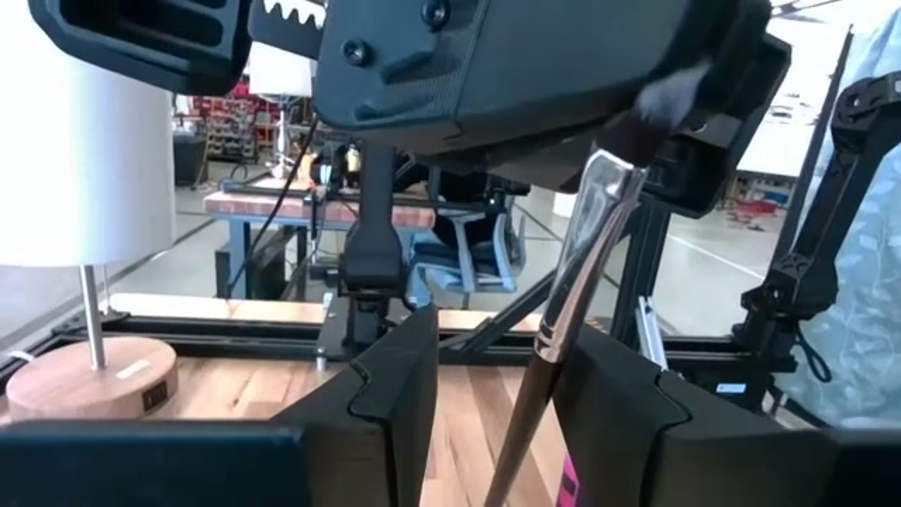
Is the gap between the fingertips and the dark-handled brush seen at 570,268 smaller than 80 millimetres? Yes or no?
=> yes
